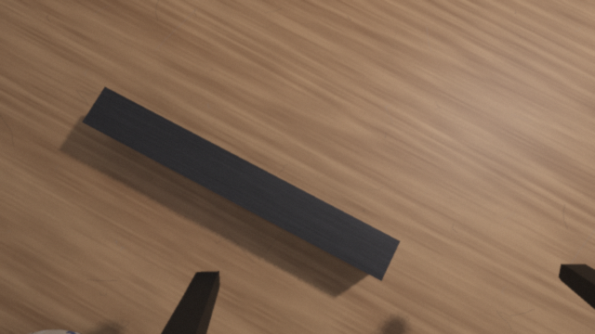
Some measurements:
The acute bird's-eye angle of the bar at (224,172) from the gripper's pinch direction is 29 degrees.
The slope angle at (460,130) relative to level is 0 degrees.
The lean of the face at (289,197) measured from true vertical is 90 degrees.
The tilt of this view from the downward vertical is 9 degrees.
